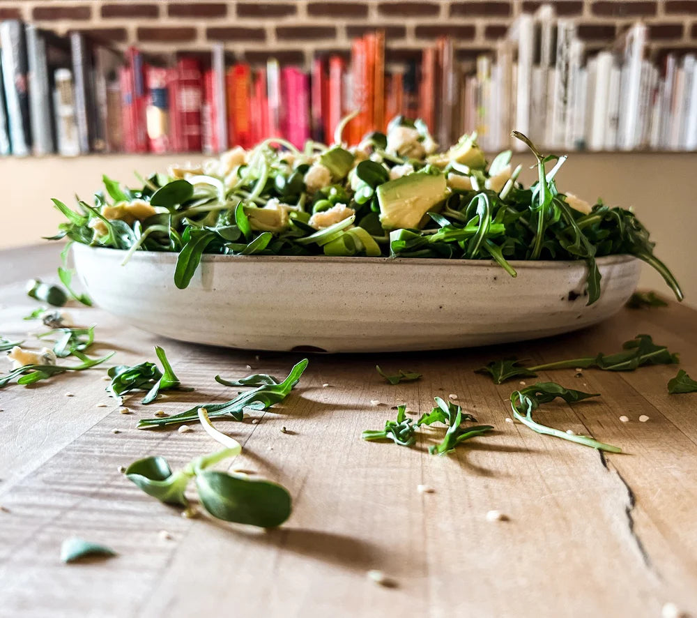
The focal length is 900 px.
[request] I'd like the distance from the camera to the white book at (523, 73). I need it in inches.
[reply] 70.6 in.
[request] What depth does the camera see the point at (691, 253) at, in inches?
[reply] 78.2 in.
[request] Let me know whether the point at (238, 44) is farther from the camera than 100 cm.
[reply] Yep.
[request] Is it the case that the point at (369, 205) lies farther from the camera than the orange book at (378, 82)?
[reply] Nope.
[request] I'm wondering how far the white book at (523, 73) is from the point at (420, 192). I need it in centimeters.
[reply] 102.6 cm.
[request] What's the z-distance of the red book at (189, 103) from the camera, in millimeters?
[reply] 1900 mm.
